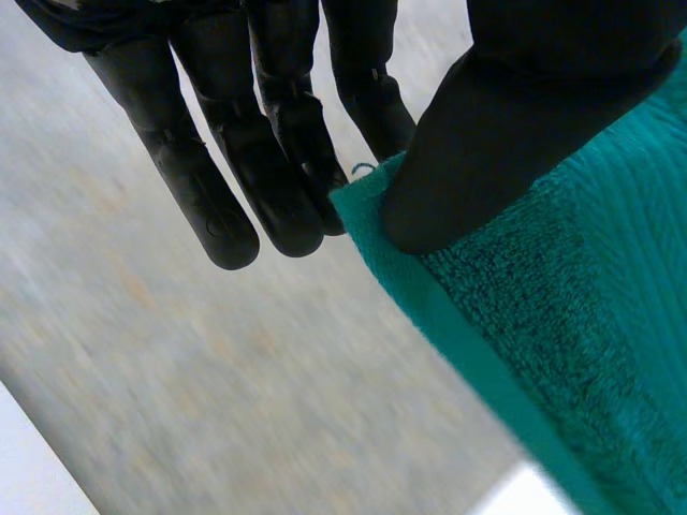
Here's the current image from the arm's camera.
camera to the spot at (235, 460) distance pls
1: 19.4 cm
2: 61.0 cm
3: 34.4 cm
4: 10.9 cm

2: 61.0 cm

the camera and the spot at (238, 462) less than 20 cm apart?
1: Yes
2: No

2: No

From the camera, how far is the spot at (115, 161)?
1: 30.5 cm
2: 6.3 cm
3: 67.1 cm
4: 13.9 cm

3: 67.1 cm

